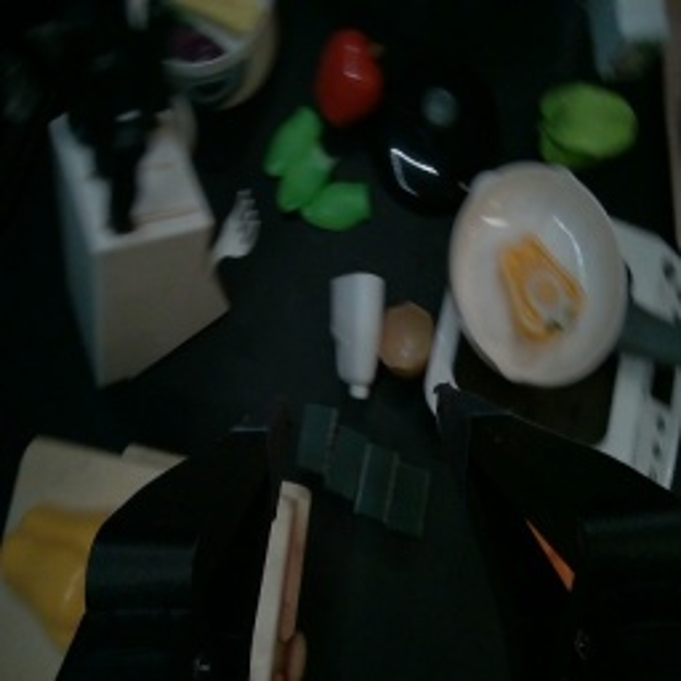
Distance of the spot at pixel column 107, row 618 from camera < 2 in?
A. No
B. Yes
A. No

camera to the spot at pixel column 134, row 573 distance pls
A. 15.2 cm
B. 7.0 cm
B. 7.0 cm

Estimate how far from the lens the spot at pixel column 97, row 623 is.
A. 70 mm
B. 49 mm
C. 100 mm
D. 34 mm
A. 70 mm

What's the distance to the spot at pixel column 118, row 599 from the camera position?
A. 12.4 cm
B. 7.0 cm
B. 7.0 cm

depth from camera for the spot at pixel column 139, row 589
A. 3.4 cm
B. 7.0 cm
B. 7.0 cm

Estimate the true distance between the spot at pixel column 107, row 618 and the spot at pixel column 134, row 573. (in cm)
0.7 cm

